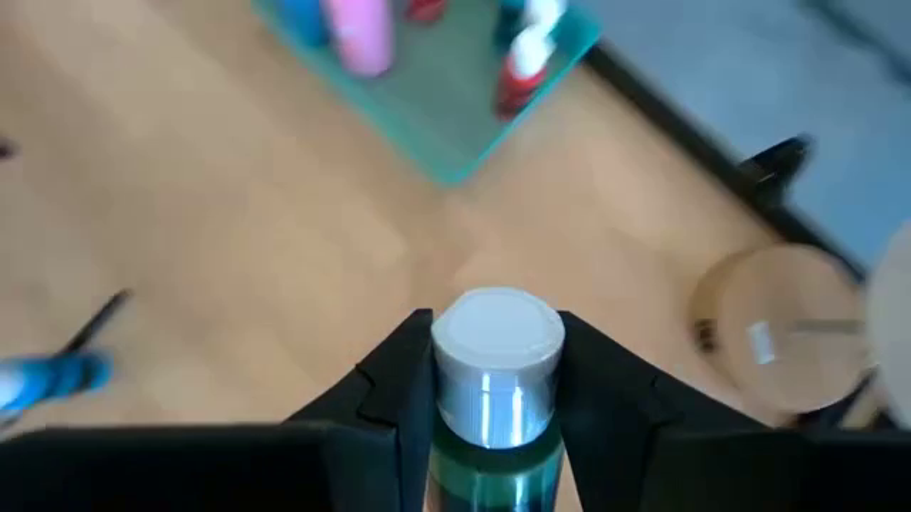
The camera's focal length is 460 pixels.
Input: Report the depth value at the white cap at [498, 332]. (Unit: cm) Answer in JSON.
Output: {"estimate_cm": 9.0}
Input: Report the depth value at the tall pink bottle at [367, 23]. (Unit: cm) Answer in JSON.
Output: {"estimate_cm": 34.7}
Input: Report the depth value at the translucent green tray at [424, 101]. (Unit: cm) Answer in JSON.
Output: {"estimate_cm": 42.8}
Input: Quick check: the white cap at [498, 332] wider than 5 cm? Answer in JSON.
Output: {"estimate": false}
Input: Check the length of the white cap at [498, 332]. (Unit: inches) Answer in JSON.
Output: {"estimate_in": 1.3}
